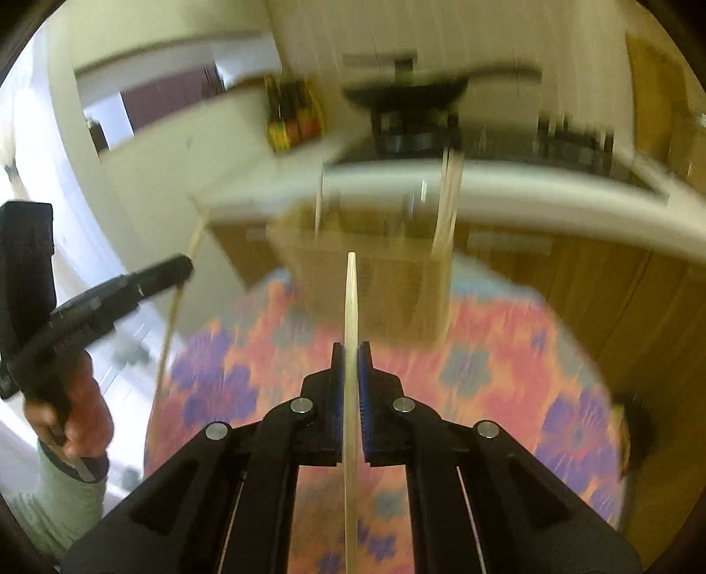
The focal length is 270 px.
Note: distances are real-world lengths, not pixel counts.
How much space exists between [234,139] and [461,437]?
0.88m

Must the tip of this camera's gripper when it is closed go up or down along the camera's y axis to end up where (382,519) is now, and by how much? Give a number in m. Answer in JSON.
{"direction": "down", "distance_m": 0.172}

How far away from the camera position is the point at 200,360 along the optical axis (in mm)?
363

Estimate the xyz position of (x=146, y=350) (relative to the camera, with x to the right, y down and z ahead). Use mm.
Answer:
(-732, 225, 746)

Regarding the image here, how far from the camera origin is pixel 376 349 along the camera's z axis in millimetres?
316

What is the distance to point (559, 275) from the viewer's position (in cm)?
37.8

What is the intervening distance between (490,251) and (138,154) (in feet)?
2.51

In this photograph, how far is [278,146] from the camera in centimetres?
77.8

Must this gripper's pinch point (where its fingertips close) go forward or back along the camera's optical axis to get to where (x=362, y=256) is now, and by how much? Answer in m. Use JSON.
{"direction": "forward", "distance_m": 0.106}

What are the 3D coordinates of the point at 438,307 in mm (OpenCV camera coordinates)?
(82, 19, 247)

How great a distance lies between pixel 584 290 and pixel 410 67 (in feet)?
2.02

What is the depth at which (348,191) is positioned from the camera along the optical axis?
0.42 meters

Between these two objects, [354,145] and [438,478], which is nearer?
[438,478]

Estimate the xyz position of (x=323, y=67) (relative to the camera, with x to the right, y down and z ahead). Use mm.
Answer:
(-102, -809, 753)

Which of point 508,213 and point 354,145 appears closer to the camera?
point 508,213

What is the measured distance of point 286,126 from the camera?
73.0 centimetres

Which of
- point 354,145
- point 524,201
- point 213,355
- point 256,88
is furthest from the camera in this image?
point 256,88

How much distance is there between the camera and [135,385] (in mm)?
710

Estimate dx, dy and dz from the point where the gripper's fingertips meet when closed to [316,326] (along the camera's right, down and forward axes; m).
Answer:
(-0.049, 0.016, 0.234)

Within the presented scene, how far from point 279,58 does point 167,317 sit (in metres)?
0.99

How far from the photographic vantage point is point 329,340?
1.126 ft

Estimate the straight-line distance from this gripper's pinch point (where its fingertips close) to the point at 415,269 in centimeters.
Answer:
11.9

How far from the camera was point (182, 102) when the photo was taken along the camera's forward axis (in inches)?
38.22

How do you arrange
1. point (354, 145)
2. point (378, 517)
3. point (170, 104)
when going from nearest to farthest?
point (378, 517) → point (354, 145) → point (170, 104)

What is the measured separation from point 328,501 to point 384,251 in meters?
0.24

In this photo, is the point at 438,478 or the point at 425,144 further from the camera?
the point at 425,144

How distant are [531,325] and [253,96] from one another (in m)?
0.96
